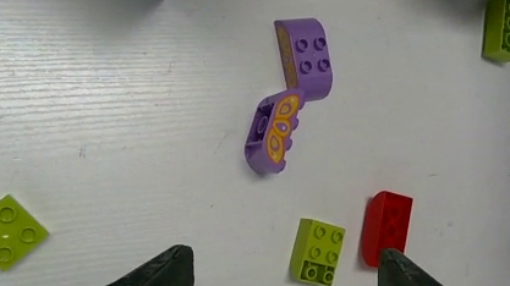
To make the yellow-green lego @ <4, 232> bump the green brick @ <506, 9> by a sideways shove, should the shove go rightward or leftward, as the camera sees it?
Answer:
Rightward
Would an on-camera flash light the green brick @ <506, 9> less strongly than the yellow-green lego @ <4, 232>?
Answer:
Yes
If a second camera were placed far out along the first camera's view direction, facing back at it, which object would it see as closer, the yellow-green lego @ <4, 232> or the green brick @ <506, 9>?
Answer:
The green brick
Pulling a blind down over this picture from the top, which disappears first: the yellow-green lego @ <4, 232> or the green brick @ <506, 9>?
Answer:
The green brick
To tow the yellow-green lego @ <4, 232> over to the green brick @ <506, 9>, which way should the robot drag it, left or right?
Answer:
Right
